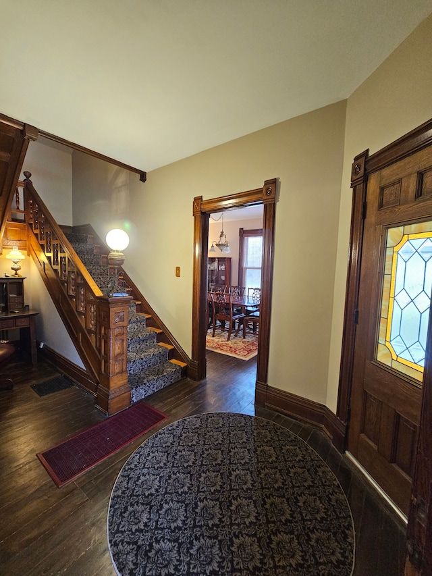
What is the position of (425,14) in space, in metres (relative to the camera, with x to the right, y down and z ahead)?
(1.17, -1.52, 1.32)

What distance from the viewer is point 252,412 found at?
2.49m

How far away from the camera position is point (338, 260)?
2082mm

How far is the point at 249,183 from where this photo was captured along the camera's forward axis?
8.45 feet

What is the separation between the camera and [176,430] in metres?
2.15

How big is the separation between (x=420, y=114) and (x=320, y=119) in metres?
0.96

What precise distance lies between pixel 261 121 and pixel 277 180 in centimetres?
60

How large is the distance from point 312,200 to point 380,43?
40.4 inches

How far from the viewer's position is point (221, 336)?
5219mm

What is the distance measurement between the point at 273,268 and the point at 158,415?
1.89 m

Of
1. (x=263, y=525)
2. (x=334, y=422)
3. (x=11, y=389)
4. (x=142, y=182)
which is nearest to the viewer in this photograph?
(x=263, y=525)

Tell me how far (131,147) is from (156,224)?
102 cm

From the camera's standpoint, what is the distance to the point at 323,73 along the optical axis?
5.71 feet

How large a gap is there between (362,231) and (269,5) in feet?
4.87

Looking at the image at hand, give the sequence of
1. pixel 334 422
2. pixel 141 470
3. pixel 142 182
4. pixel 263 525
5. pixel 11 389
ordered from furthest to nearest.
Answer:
pixel 142 182, pixel 11 389, pixel 334 422, pixel 141 470, pixel 263 525

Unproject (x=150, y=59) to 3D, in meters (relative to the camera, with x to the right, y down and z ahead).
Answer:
(-0.46, -1.60, 1.66)

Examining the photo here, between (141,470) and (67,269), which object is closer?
(141,470)

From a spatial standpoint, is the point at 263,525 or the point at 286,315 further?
the point at 286,315

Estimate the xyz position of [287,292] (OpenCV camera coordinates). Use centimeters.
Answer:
(72, 5, 237)

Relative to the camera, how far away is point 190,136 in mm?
2635

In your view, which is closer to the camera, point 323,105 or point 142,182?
point 323,105

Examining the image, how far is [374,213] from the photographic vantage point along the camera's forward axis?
1.71 meters

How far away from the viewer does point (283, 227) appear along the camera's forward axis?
2365mm
